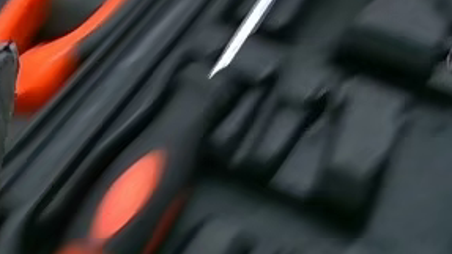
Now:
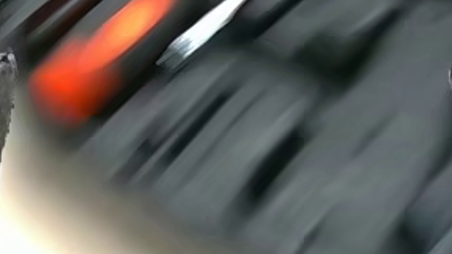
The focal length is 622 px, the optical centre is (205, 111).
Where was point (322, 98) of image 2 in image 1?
[343, 240]
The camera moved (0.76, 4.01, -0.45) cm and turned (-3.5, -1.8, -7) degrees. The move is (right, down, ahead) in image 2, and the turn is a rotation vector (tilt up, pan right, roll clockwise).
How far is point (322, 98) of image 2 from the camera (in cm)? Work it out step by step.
Match in image 1: (343, 240)
Lens distortion: small
With the camera's turn undone = (343, 240) rotated by (3.5, 1.8, 7) degrees = (347, 219)
Parallax in y = 219 - 98 = 121 px
Pixels from centre = 219 - 111 = 108 px
Depth = (focal length * move down - pixels from centre * move ahead) / parallax = (622 * 4.01 - 108 * (-0.45)) / 121 = (2494.22 - (-48.6)) / 121 = 2542.82 / 121 = 21.0 cm
